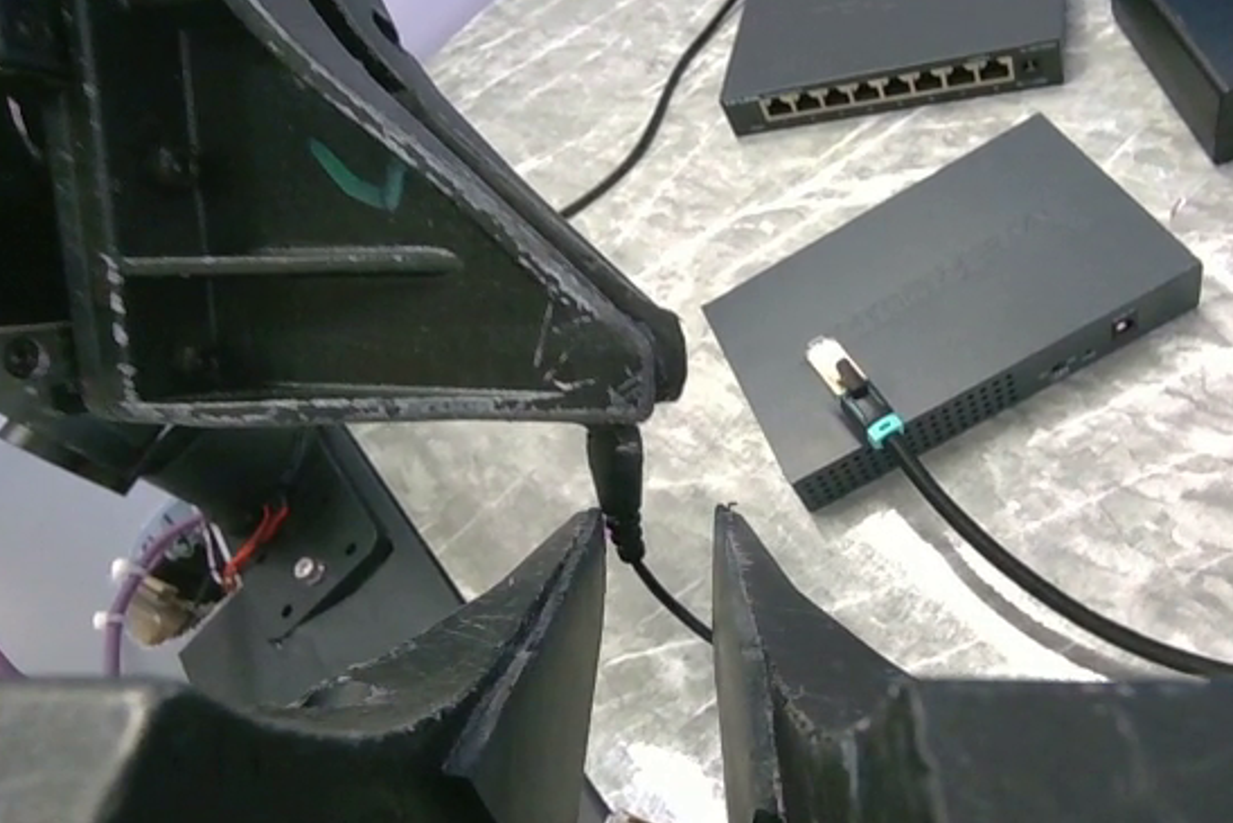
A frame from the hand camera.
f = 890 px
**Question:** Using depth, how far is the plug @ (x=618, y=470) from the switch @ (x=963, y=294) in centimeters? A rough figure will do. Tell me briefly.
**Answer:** The plug @ (x=618, y=470) and the switch @ (x=963, y=294) sit about 22 centimeters from each other.

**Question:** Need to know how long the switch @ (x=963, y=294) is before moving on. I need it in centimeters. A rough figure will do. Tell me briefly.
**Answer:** The estimate for the length of the switch @ (x=963, y=294) is 16 centimeters.

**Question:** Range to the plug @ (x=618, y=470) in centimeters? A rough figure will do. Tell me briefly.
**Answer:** From the viewpoint of this photo, the plug @ (x=618, y=470) is 14 centimeters away.

